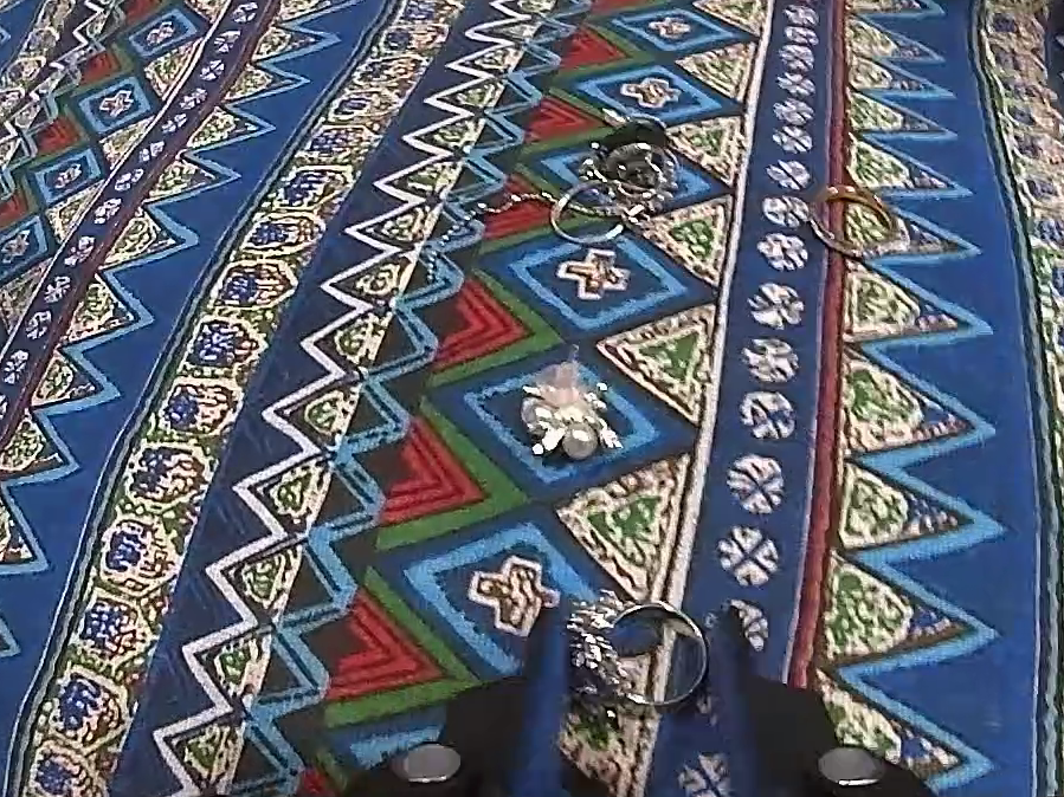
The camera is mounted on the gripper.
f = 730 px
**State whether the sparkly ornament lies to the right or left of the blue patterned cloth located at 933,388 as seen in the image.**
left

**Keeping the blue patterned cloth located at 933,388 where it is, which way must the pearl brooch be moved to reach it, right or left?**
right

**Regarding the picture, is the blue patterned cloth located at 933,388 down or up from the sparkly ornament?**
up

